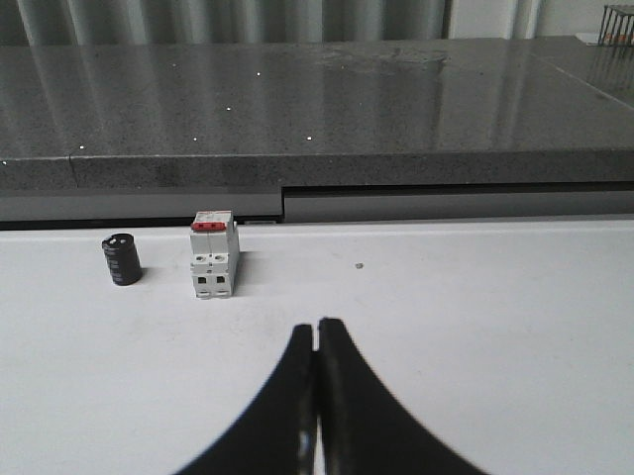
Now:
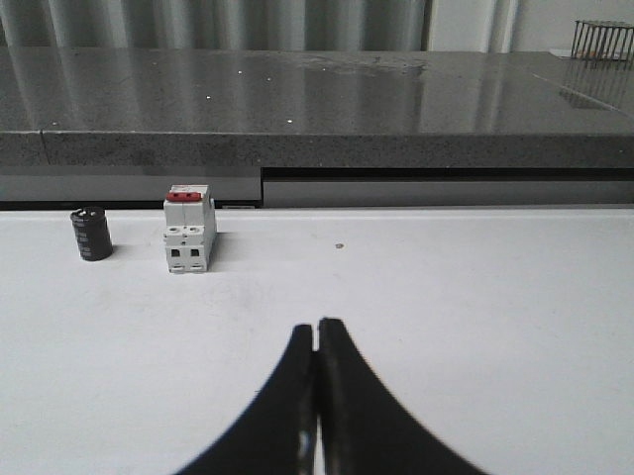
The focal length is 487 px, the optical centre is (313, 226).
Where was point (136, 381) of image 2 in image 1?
[170, 416]
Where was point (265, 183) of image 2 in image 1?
[287, 199]
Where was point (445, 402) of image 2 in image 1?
[461, 440]
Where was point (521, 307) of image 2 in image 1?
[538, 334]
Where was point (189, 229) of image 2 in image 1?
[214, 257]
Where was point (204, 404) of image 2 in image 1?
hidden
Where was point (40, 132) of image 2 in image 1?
[68, 157]
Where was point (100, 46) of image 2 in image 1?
[119, 42]
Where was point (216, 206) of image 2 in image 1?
[239, 223]
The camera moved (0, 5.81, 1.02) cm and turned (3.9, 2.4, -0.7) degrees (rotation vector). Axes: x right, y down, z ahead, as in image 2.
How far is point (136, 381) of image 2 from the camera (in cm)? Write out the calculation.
In image 1: (170, 416)
Lens distortion: small
Corrected for the turn = (170, 416) rotated by (-3.9, -2.4, 0.7) degrees = (140, 456)
Disparity in y = 456 - 381 = 75 px
Pixels from centre = 456 - 226 = 230 px
Depth = (focal length * move down - pixels from centre * move ahead) / disparity = (487 * 5.81 - 230 * 1.02) / 75 = (2829.47 - 234.6) / 75 = 2594.87 / 75 = 34.6 cm
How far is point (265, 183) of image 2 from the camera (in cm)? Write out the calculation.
In image 1: (287, 199)
Lens distortion: small
Corrected for the turn = (287, 199) rotated by (-3.9, -2.4, 0.7) degrees = (267, 232)
Disparity in y = 232 - 183 = 49 px
Pixels from centre = 232 - 226 = 6 px
Depth = (focal length * move down - pixels from centre * move ahead) / disparity = (487 * 5.81 - 6 * 1.02) / 49 = (2829.47 - 6.12) / 49 = 2823.35 / 49 = 57.6 cm
